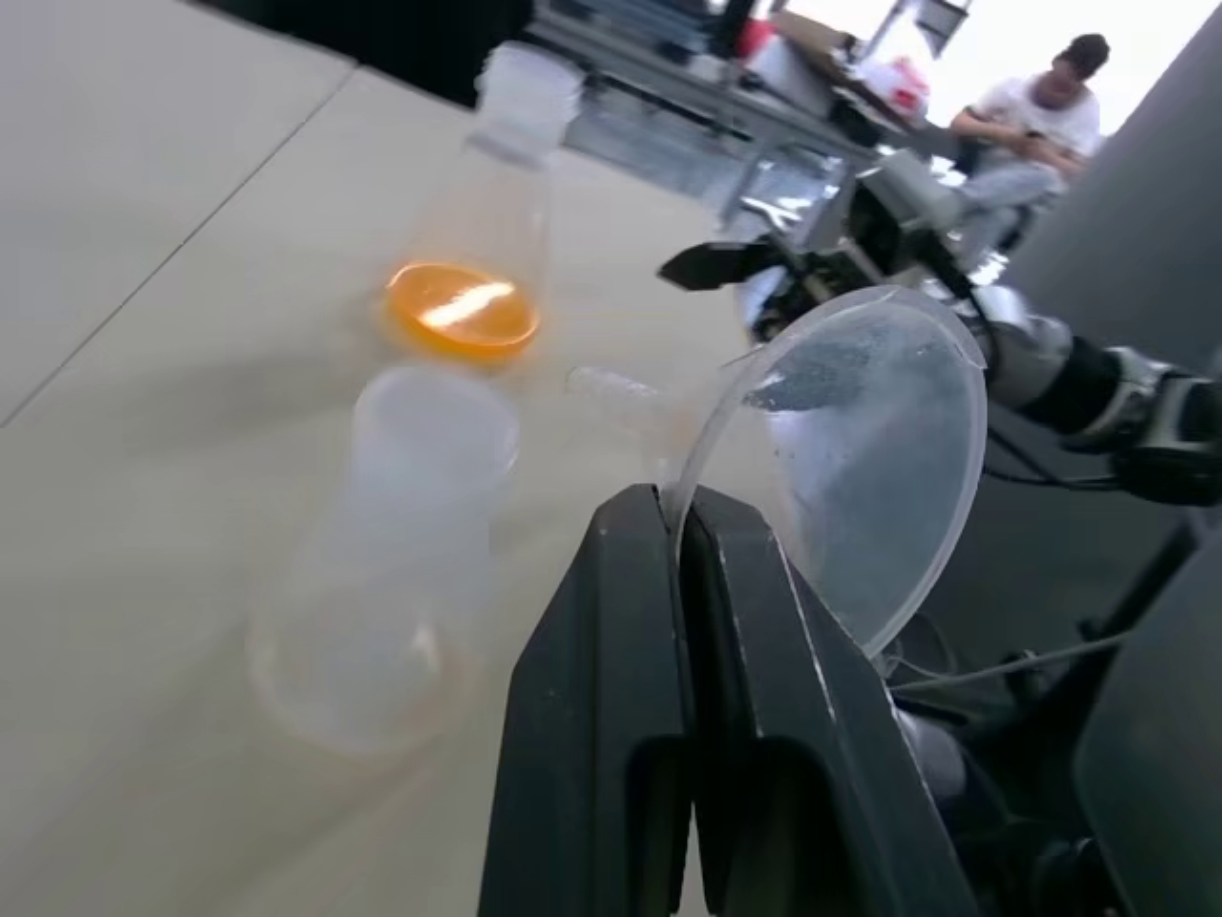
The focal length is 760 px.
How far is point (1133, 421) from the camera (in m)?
0.46
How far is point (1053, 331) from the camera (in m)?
0.45
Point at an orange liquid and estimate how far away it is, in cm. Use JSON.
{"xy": [440, 314], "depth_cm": 43.9}
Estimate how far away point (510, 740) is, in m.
0.06
